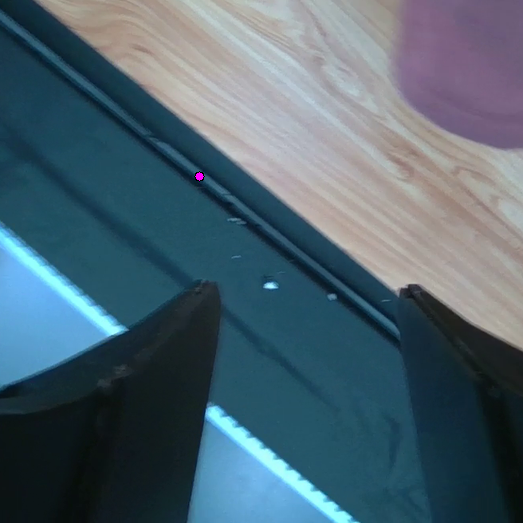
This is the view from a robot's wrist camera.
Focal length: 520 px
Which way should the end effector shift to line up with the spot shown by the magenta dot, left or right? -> left
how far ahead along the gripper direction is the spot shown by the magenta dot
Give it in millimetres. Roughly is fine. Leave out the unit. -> 145
